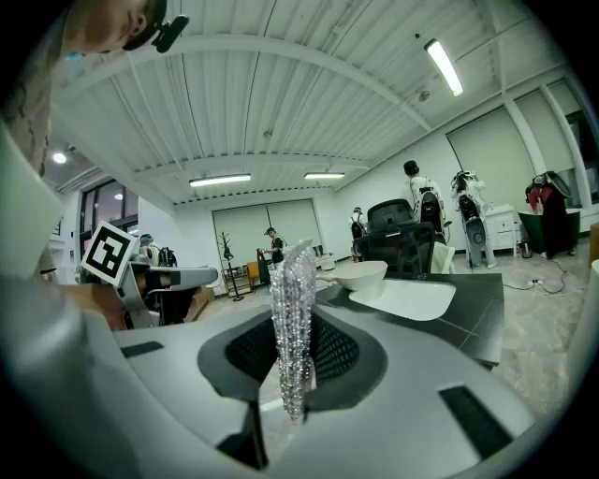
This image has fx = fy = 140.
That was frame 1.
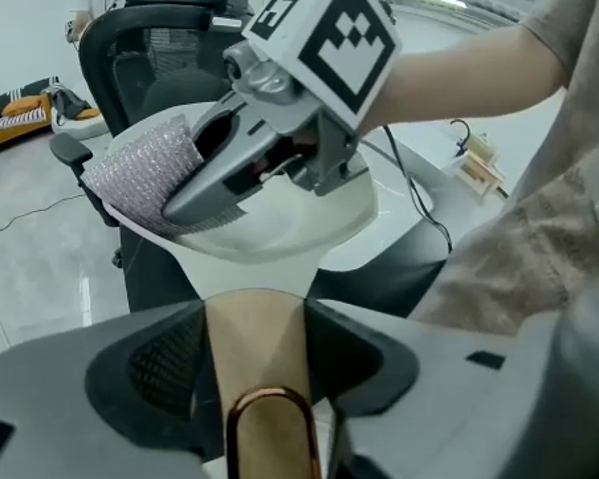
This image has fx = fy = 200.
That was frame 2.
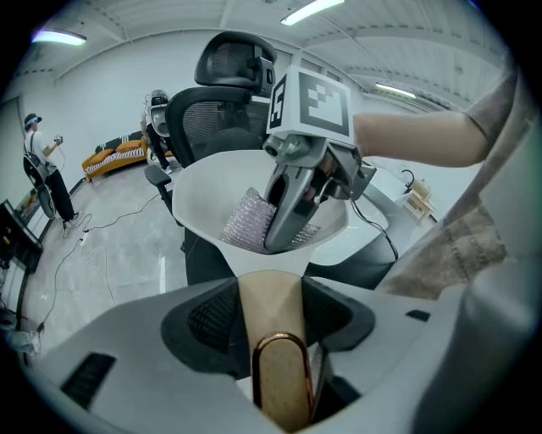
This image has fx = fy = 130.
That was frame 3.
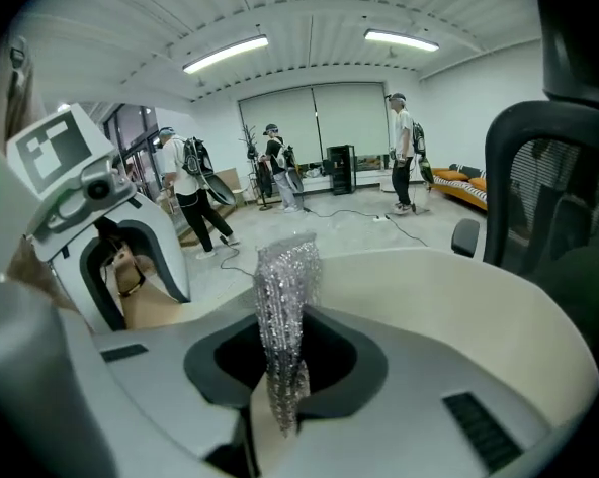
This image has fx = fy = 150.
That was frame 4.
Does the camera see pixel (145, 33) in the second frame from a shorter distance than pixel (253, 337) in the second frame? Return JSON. {"result": false}
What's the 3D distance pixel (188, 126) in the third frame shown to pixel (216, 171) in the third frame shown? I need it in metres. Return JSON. {"result_m": 0.17}
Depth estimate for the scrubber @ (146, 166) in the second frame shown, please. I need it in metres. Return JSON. {"result_m": 0.10}
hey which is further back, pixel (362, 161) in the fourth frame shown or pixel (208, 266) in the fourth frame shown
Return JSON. {"result": "pixel (362, 161) in the fourth frame shown"}
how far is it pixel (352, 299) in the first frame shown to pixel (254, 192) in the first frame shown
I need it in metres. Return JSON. {"result_m": 4.31}
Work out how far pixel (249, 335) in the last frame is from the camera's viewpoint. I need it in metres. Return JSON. {"result_m": 0.07}
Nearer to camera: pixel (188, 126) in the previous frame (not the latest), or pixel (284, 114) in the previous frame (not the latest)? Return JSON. {"result": "pixel (284, 114) in the previous frame (not the latest)"}
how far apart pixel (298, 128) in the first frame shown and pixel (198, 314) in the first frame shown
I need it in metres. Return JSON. {"result_m": 4.11}
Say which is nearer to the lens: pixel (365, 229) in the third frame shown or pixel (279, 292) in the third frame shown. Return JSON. {"result": "pixel (279, 292) in the third frame shown"}
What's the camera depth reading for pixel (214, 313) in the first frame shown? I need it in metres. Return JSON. {"result_m": 2.56}
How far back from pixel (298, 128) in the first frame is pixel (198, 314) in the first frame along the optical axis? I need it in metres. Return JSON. {"result_m": 0.42}
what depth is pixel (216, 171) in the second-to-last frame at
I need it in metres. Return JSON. {"result_m": 0.26}
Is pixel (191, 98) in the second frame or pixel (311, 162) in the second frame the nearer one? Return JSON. {"result": "pixel (311, 162) in the second frame"}
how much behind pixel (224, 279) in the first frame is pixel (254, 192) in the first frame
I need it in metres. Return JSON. {"result_m": 0.71}
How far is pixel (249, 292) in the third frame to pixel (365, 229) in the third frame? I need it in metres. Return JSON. {"result_m": 0.35}
